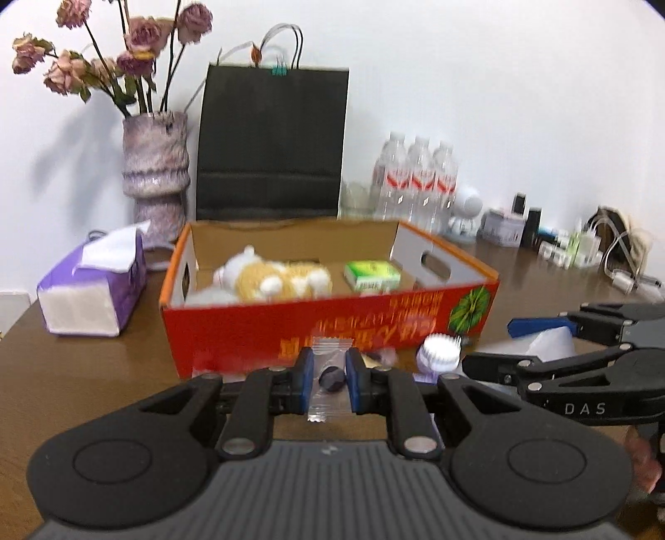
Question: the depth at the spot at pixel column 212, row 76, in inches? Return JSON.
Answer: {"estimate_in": 16.5}

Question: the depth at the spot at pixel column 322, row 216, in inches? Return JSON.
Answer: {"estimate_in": 22.0}

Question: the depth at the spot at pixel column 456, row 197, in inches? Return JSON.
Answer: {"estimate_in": 26.8}

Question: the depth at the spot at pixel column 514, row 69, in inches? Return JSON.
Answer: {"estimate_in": 23.7}

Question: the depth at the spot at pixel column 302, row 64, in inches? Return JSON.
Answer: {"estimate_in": 20.8}

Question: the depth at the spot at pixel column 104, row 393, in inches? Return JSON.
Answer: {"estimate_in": 7.7}

